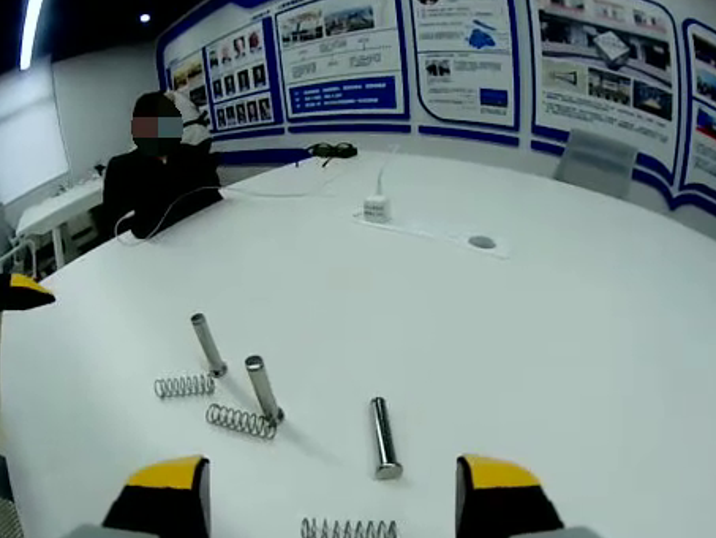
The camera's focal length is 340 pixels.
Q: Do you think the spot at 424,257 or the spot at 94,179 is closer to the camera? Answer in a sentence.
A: From the camera's viewpoint, the closer of the spot at 424,257 and the spot at 94,179 is the spot at 424,257.
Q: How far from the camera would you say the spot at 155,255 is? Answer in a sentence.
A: The distance from the camera to the spot at 155,255 is 493 mm.
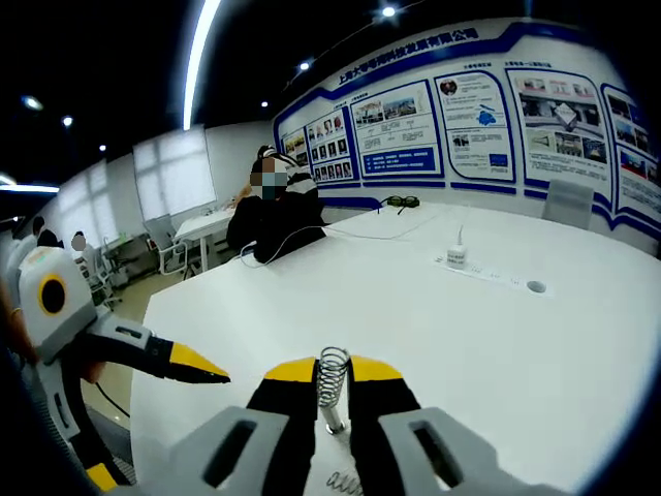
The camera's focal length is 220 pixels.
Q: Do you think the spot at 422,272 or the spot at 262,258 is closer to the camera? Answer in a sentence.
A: From the camera's viewpoint, the closer of the spot at 422,272 and the spot at 262,258 is the spot at 422,272.
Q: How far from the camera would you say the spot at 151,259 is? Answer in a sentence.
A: The distance from the camera to the spot at 151,259 is 3154 mm.
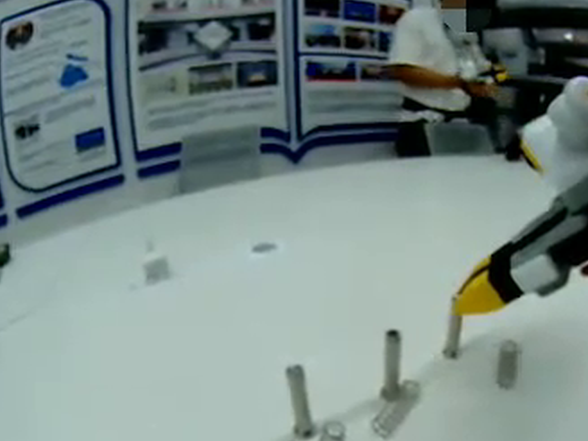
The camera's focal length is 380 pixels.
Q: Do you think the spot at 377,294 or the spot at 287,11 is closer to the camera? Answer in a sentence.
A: From the camera's viewpoint, the closer of the spot at 377,294 and the spot at 287,11 is the spot at 377,294.
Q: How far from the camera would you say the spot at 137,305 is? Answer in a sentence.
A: The distance from the camera to the spot at 137,305 is 462 mm.
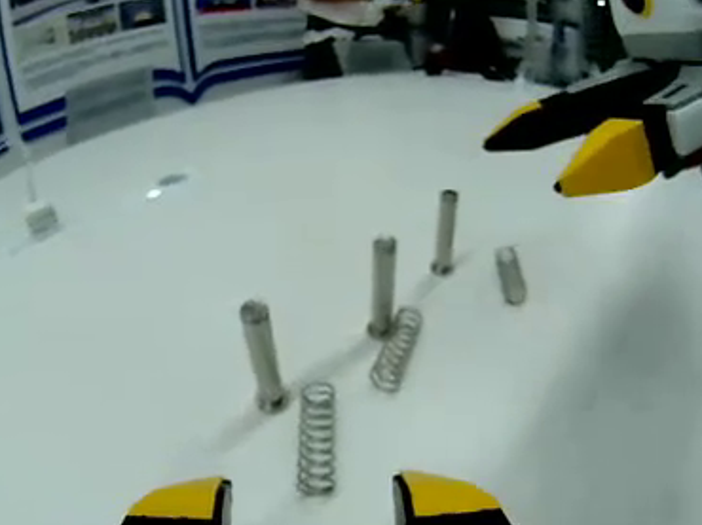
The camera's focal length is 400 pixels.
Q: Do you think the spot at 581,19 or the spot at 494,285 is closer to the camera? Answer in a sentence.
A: From the camera's viewpoint, the closer of the spot at 581,19 and the spot at 494,285 is the spot at 494,285.
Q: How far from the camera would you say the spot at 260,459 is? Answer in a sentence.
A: The distance from the camera to the spot at 260,459 is 157 mm.
